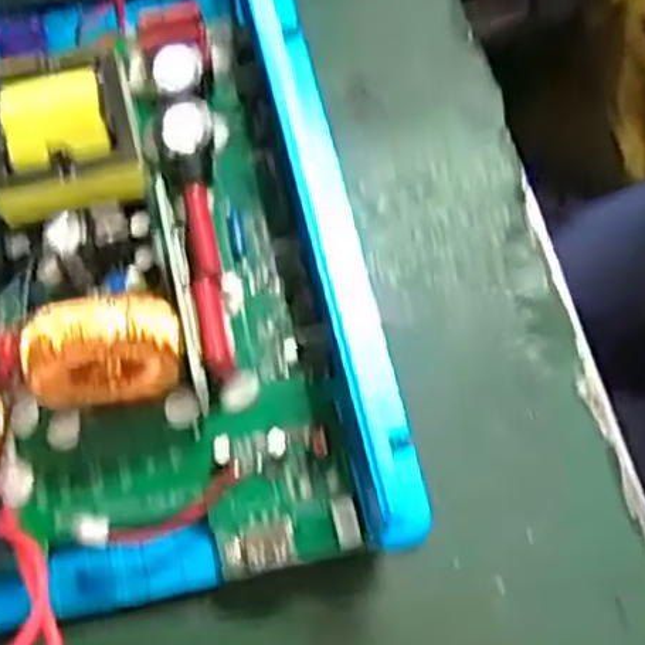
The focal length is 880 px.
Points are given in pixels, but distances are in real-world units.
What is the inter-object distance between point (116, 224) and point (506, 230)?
0.130m

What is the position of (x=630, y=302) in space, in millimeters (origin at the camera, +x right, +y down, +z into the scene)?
(137, -7, 404)

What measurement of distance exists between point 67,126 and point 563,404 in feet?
0.569

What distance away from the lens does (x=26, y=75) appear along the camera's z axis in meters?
0.269

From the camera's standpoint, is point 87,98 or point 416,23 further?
point 416,23

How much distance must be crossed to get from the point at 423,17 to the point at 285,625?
0.750 ft

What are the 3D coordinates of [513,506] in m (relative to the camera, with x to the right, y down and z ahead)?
(0.061, 0.059, 0.279)

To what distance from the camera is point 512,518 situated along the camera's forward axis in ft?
0.912

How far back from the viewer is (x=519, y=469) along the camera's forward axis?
0.283 m

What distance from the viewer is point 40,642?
7.71 inches

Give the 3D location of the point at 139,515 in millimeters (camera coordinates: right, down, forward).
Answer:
(-52, 55, 244)

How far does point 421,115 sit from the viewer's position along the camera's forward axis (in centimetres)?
32.7

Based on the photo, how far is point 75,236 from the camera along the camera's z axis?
254 millimetres

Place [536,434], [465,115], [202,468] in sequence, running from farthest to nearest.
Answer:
[465,115], [536,434], [202,468]

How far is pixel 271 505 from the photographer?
0.805 feet

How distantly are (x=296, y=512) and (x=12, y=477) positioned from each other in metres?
0.082

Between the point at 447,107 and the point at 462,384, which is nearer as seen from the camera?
the point at 462,384

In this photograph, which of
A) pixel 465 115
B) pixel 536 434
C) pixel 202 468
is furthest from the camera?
pixel 465 115

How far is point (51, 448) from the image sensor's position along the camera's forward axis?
0.819 ft

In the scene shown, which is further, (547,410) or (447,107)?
(447,107)

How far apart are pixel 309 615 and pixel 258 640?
0.057ft

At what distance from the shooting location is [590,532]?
0.272m

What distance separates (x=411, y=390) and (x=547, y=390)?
1.71 inches
